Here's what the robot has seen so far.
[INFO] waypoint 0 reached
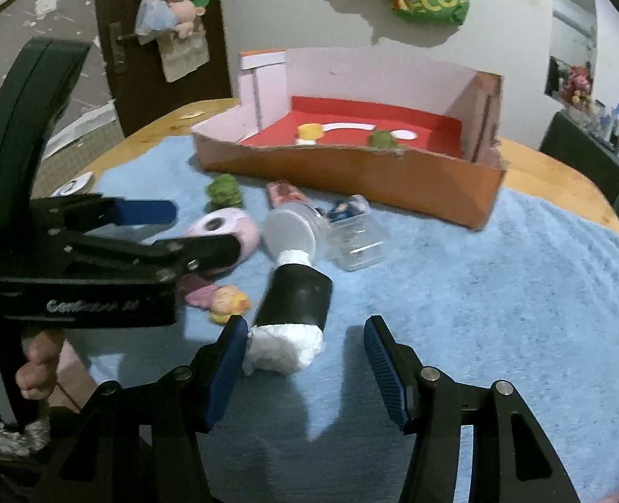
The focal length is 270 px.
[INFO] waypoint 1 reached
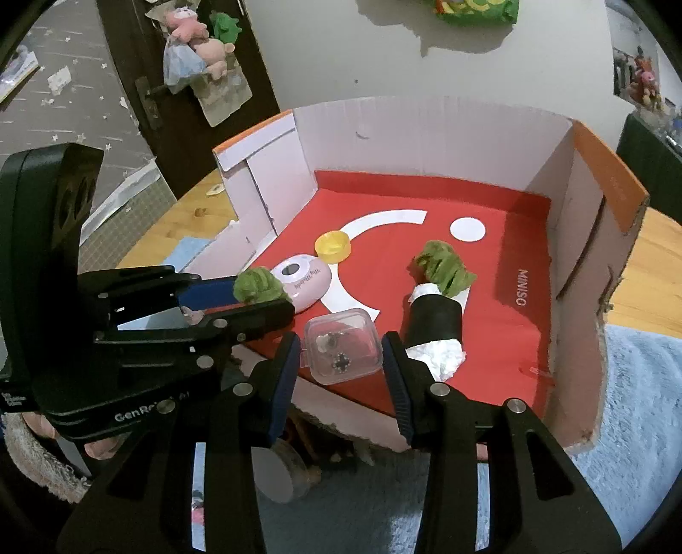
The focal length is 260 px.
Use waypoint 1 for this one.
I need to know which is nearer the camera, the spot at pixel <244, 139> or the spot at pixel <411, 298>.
Looks like the spot at pixel <411, 298>.
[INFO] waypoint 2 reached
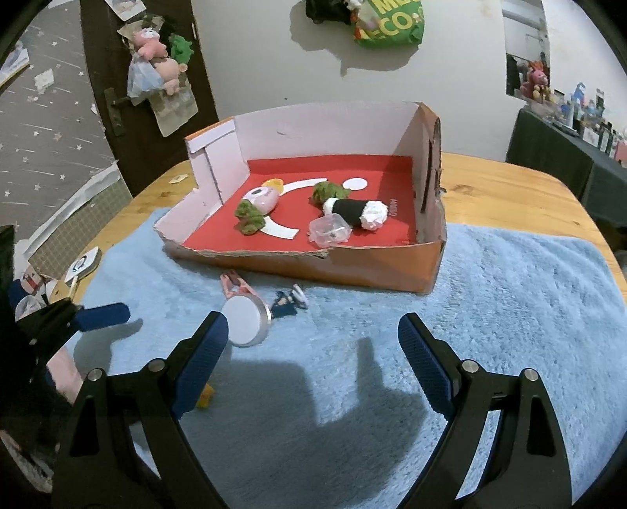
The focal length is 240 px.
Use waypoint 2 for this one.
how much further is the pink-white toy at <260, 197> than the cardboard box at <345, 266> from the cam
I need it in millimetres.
About 108 mm.
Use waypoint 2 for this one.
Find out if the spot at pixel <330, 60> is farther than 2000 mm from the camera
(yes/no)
no
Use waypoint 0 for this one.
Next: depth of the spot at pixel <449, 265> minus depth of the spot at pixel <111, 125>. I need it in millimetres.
Around -610 mm, I think.
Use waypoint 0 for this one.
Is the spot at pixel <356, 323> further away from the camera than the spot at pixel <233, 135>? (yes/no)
no
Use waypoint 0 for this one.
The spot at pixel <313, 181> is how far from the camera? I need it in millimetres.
It's roughly 206 mm from the lens.
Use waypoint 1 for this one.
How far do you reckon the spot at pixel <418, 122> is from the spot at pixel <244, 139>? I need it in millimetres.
About 156 mm, straight-line.
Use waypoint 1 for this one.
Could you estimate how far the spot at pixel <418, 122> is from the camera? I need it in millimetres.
Somewhere near 199 mm.
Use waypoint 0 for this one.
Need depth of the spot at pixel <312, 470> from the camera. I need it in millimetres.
The camera is 82 mm from the spot at pixel <312, 470>.
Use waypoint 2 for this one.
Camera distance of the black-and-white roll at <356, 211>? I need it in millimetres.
I'd say 229 mm.
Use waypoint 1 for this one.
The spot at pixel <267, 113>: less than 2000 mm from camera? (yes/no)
yes
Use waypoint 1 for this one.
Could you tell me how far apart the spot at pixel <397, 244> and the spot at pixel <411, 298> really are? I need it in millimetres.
approx 71 mm
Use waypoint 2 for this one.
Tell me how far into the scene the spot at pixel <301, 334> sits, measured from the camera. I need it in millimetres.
Maybe 167 mm.
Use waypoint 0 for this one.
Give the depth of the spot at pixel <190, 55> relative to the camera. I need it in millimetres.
Around 1004 mm.
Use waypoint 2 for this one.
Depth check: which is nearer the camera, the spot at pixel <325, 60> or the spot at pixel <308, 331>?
The spot at pixel <308, 331>, by the look of it.
